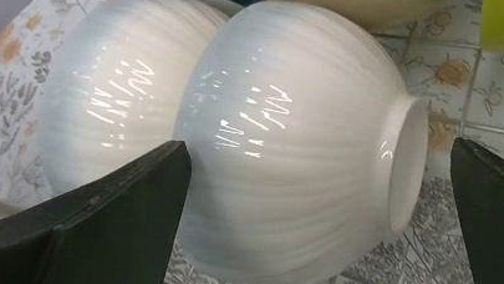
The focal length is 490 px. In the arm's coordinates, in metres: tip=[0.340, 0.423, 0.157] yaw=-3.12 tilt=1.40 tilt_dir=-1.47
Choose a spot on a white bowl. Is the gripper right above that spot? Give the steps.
White bowl: at (286, 121)
Where the gripper would land: (324, 156)
Gap right in the picture ≈ -0.009 m
Gap up in the picture ≈ 0.009 m
Picture right, in the arm's axes = (cos(yaw), sin(yaw)) = (cos(-3.12), sin(-3.12)) = (-1.000, -0.022)
Picture up, in the arm's axes = (-sin(yaw), cos(yaw)) = (0.022, -1.000)
Move = gap right * picture right + gap up * picture up = -0.009 * (-1.000, -0.022) + 0.009 * (0.022, -1.000) = (0.009, -0.009) m
New position = tip + move = (0.340, 0.423) + (0.009, -0.009) = (0.349, 0.414) m
Distance to move = sqrt(0.009^2 + (-0.009)^2) = 0.013 m
Lined up (within 0.02 m)? 0.013 < 0.02, so yes
